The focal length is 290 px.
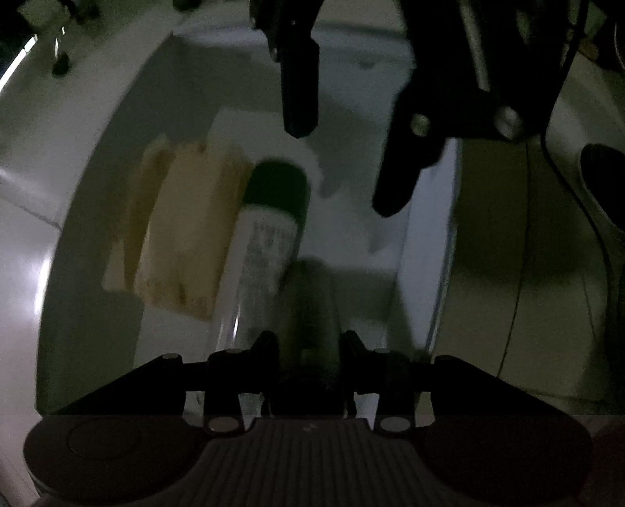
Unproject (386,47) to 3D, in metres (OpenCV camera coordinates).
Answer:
(0.055, -0.164, 0.155)

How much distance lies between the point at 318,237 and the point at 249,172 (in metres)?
0.09

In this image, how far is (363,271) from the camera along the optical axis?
25.4 centimetres

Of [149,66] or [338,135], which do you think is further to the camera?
[338,135]

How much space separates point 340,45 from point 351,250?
0.18 meters

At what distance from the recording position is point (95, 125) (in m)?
0.32

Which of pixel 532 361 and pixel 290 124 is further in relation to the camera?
pixel 532 361

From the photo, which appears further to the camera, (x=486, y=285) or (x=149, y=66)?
(x=486, y=285)

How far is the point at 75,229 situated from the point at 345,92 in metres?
0.26

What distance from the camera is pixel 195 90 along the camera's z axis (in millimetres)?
253

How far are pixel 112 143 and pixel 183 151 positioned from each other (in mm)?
70

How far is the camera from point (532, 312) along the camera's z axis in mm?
236

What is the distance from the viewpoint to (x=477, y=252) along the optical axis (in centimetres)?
24.9

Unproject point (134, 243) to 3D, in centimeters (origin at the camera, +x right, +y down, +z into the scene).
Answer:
(-13.3, -2.3, 18.6)

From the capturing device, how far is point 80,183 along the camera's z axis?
0.527 ft

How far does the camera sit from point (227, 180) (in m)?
0.21

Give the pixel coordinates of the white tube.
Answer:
[270, 249]

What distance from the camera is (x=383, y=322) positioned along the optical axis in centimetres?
24.5
